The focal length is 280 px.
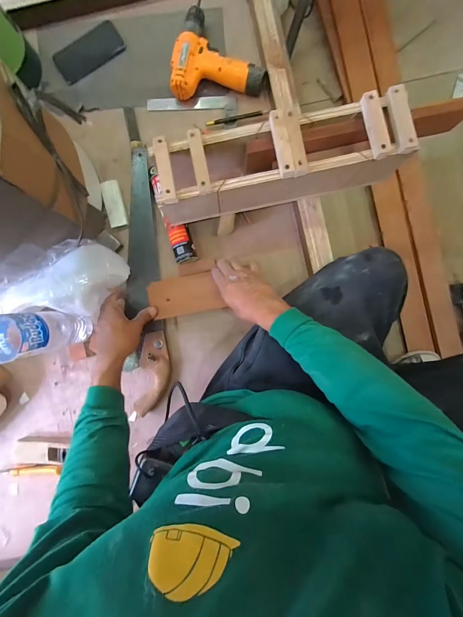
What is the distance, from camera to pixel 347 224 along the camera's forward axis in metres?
0.979

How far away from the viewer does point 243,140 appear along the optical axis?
0.474m

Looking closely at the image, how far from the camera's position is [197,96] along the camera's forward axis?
60.9 centimetres

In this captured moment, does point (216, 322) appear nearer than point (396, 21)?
Yes

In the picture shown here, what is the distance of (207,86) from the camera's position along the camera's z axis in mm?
599

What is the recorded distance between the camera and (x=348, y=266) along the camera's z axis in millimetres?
497

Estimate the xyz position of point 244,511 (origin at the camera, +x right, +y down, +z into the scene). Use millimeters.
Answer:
(11, 170, 230)

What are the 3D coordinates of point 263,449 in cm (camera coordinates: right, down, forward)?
(3.7, 16.3, 31.8)

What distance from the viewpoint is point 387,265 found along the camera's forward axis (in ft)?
1.578

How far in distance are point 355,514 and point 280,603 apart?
10.4cm

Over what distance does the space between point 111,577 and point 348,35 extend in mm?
1311

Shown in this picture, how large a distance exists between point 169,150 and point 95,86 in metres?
0.352

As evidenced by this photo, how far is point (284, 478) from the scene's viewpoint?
0.275 m

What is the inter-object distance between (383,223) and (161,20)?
79.8cm

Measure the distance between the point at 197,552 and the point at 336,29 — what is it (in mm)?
1299

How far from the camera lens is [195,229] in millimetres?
615

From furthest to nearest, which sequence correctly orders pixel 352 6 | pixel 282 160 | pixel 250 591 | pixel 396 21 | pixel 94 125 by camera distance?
1. pixel 396 21
2. pixel 352 6
3. pixel 94 125
4. pixel 282 160
5. pixel 250 591

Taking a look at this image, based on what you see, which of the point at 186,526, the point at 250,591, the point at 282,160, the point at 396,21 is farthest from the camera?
the point at 396,21

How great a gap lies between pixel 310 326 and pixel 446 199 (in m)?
0.856

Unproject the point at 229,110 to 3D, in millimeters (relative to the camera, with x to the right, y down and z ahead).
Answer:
(-3, -436, 606)

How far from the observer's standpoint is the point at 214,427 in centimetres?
38.2

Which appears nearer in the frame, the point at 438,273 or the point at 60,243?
the point at 60,243

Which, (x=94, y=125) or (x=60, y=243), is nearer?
(x=60, y=243)
